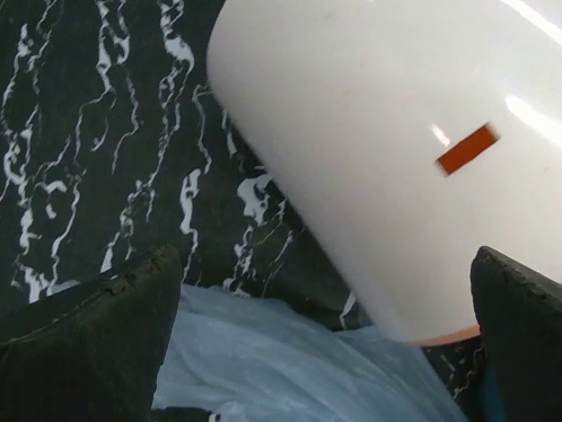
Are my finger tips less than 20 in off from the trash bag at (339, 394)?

Yes.

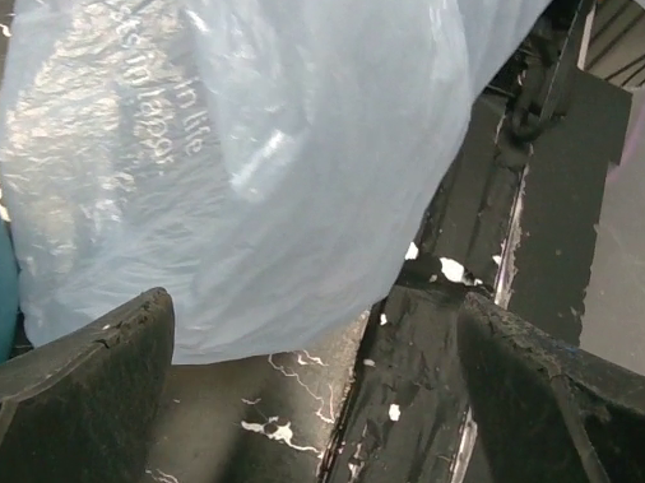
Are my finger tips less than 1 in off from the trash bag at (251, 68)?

No.

